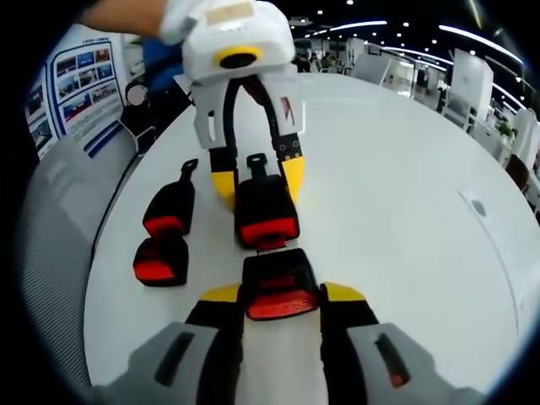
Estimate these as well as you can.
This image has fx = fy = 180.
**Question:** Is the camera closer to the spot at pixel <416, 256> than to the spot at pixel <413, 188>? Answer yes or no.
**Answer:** Yes

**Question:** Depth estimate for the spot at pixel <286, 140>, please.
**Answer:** 15.0 cm, roughly.

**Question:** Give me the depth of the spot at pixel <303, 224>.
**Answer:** It's 16.9 cm away.

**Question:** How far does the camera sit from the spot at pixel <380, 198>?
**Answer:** Around 18.2 cm.

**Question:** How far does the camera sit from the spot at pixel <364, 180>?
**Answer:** I'd estimate 20.4 cm.

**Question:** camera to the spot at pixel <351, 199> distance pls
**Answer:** About 18.5 cm from the camera.

